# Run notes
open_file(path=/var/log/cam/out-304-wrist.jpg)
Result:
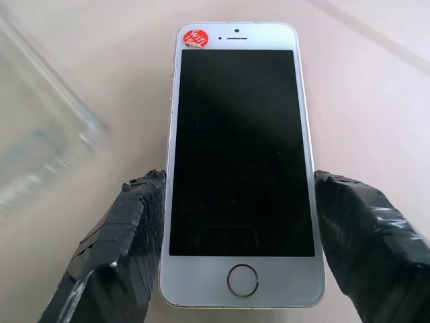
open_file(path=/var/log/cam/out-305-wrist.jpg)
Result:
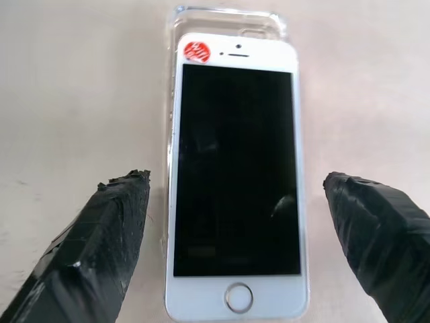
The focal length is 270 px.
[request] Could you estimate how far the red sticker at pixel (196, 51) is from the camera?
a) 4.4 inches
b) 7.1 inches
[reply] a
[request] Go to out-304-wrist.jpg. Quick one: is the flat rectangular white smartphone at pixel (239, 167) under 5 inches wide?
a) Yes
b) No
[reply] a
